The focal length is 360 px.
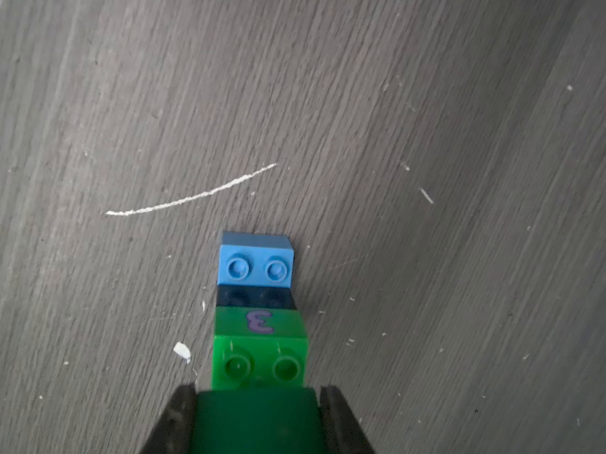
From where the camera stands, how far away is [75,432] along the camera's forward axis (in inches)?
7.00

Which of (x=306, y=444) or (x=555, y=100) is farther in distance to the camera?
(x=555, y=100)

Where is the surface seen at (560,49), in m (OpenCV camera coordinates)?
(0.118, -0.077, 0.174)

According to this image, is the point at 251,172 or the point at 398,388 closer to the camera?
the point at 251,172

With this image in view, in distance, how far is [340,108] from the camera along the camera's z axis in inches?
6.36

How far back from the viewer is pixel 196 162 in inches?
6.13

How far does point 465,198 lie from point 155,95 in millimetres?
153

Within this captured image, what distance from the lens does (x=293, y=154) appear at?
0.163 metres

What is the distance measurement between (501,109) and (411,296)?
0.310 feet

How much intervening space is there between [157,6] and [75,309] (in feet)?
0.437

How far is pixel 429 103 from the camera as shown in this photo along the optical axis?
0.554 ft

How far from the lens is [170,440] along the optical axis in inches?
2.90

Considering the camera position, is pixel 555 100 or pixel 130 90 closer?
pixel 130 90

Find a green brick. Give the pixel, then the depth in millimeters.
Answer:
[259, 447], 78 millimeters

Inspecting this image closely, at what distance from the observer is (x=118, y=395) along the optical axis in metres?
0.177

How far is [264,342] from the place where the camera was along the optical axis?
117 mm

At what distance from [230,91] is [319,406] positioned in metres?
0.119

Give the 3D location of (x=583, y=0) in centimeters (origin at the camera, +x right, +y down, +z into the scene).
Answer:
(12.6, -9.6, 17.0)
